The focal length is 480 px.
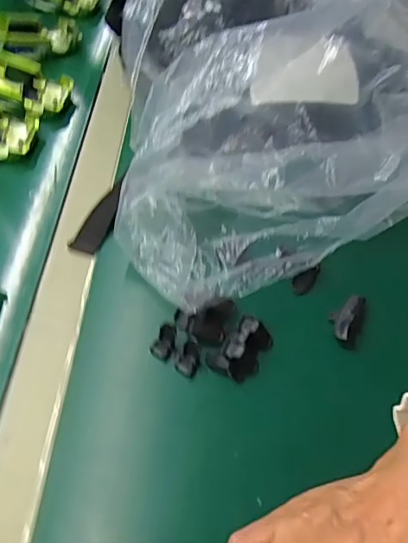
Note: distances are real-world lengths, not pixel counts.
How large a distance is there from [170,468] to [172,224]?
0.177 m

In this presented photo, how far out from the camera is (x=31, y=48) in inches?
22.31

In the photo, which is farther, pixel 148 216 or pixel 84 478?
pixel 148 216

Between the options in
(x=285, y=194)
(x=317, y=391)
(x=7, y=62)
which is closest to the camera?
(x=317, y=391)

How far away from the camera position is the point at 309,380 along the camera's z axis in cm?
36.0

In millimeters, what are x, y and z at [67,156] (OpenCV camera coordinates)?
(-140, -118, 485)

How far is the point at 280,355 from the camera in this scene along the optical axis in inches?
14.41

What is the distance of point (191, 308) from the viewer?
1.172 feet

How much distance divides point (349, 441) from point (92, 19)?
0.612 m

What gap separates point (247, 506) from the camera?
31.3 centimetres

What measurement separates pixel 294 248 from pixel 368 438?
0.149 meters

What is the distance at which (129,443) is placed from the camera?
0.332 metres

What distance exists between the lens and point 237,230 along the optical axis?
422mm

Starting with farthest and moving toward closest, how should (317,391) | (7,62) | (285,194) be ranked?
(7,62)
(285,194)
(317,391)

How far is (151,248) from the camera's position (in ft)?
1.271

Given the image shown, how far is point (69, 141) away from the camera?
0.497 meters

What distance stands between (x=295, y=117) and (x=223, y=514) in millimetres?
320

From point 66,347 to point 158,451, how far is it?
10.3 centimetres

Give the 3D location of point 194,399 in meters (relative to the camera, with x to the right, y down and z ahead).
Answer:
(-0.007, 0.090, 0.348)

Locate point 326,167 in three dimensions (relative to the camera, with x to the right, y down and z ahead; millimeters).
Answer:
(93, -79, 366)

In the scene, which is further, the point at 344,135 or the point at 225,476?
the point at 344,135

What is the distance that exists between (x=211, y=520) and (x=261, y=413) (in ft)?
0.250

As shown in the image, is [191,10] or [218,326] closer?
[218,326]
